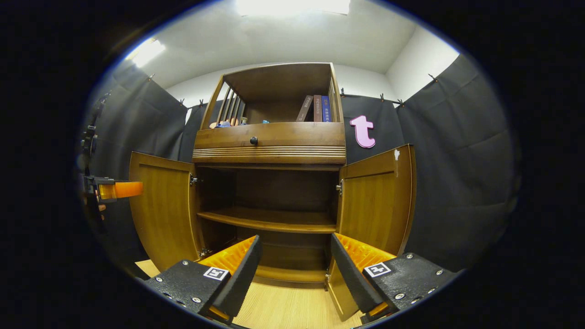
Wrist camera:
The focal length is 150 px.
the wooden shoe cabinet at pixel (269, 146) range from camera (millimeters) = 435
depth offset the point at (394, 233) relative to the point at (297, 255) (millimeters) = -546
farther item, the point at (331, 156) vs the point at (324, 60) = point at (324, 60)
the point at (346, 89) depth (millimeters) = 1637
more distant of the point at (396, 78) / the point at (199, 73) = point at (199, 73)
